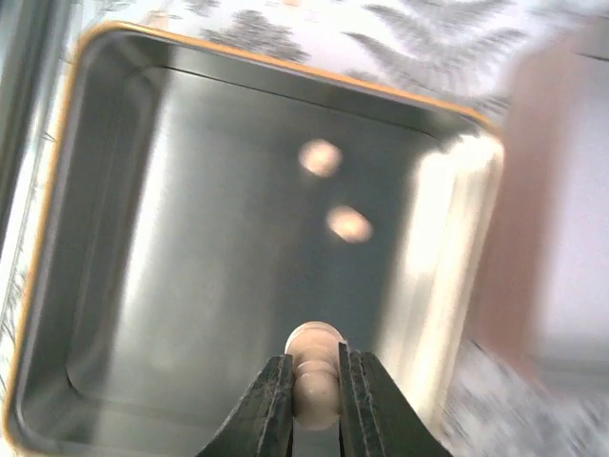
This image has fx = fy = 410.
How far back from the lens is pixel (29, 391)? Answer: About 17.4 centimetres.
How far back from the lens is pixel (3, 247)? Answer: About 21.8 centimetres.
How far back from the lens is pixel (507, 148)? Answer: About 22.3 centimetres.
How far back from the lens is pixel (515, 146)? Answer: About 21.5 centimetres.
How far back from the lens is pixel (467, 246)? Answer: About 19.7 centimetres.
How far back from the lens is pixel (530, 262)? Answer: About 19.0 centimetres.
